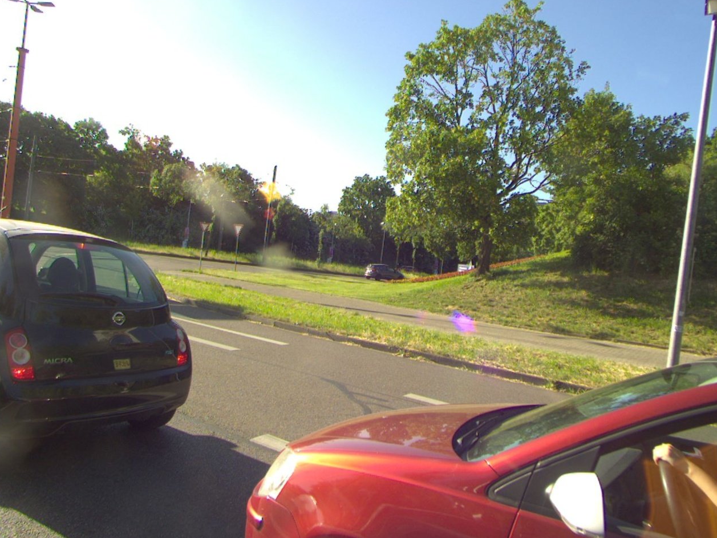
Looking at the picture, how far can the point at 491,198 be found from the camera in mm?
19621

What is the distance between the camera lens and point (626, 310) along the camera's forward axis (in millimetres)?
17897

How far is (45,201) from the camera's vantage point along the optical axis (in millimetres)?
63966

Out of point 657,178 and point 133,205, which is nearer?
point 657,178

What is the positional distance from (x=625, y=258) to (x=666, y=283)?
1.64m

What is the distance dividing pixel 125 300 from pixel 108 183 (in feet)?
243

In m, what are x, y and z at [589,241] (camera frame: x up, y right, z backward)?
(1.04, 9.16, -22.65)

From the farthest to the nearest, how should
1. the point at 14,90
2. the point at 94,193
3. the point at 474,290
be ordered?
the point at 94,193 > the point at 14,90 > the point at 474,290

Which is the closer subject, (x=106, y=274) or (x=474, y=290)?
(x=106, y=274)

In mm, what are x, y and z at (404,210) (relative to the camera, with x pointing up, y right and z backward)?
(2214, 1790, -22026)

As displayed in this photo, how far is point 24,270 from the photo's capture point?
3500mm

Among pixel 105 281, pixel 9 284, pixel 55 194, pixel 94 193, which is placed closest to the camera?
pixel 9 284

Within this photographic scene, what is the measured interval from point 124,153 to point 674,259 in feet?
229

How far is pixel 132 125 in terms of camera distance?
245 ft

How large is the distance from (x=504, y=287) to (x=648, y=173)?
635cm

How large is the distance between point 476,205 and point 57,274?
16.8 m

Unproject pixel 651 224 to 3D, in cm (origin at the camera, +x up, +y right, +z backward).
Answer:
(150, 1023, -2000)

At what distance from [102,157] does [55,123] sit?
22.5 feet

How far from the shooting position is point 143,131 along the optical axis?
75.2 meters

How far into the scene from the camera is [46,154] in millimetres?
62317

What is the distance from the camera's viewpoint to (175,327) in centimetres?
445

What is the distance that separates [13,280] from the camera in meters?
3.44

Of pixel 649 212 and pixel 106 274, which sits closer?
pixel 106 274
